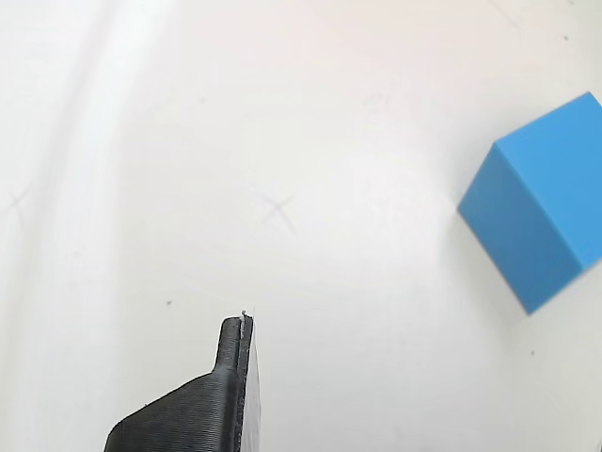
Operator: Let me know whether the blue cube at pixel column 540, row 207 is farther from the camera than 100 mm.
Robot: Yes
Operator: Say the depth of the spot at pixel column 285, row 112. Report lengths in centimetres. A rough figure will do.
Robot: Relative to the camera, the spot at pixel column 285, row 112 sits at a depth of 26 cm.
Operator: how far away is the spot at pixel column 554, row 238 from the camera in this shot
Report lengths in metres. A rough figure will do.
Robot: The distance from the camera to the spot at pixel column 554, row 238 is 0.19 m.
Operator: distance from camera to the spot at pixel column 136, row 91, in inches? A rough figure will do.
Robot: From the lens, the spot at pixel column 136, row 91 is about 10 in away.
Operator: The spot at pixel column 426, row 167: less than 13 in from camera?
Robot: Yes
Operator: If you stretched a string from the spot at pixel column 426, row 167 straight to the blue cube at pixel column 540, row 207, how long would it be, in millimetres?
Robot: From the spot at pixel column 426, row 167 to the blue cube at pixel column 540, row 207 it is 75 mm.
